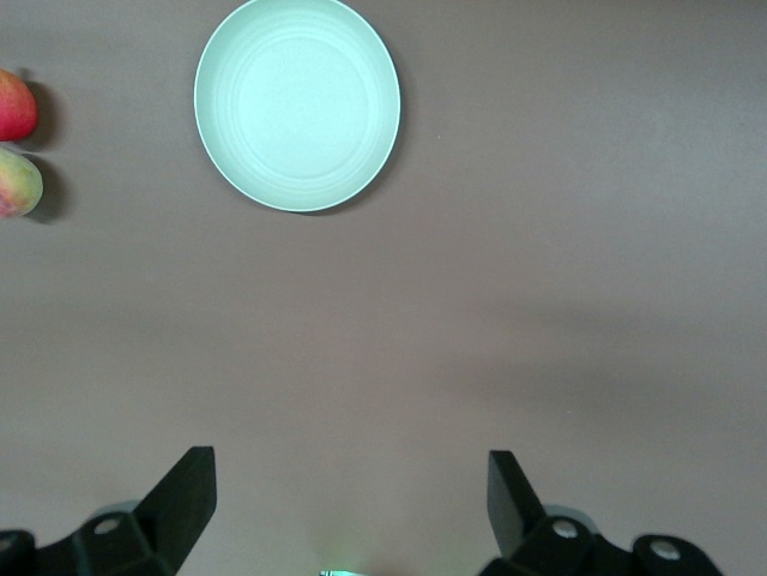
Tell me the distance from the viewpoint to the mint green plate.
521mm.
